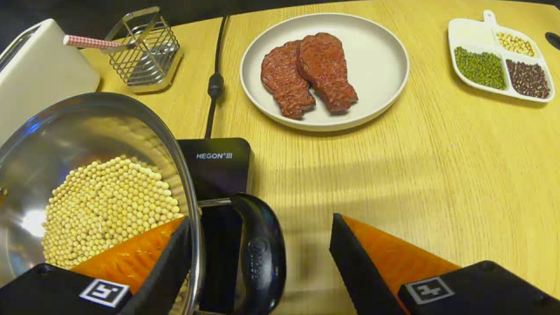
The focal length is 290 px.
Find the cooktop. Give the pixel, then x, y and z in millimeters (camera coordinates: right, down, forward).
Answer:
(217, 168), at (-53, 12, 238)

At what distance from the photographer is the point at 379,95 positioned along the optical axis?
30.2cm

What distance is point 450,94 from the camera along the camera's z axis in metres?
0.288

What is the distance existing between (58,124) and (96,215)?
0.330 ft

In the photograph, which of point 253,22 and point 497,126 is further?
point 253,22

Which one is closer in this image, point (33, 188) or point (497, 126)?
point (33, 188)

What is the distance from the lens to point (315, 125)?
0.276m

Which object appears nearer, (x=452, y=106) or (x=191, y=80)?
(x=452, y=106)

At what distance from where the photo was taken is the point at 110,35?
314 millimetres

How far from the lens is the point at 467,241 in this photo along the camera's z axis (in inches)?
8.31

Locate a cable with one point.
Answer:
(215,81)

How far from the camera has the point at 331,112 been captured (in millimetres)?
309

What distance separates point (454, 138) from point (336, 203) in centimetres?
15.1

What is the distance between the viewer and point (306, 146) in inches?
11.70

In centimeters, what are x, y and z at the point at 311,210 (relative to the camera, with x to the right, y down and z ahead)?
(3.0, 5.8, 26.3)

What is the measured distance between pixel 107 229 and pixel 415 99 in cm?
34.7

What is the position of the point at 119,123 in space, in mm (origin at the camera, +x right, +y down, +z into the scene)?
(-126, -26, 195)

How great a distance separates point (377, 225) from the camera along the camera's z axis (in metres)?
0.242
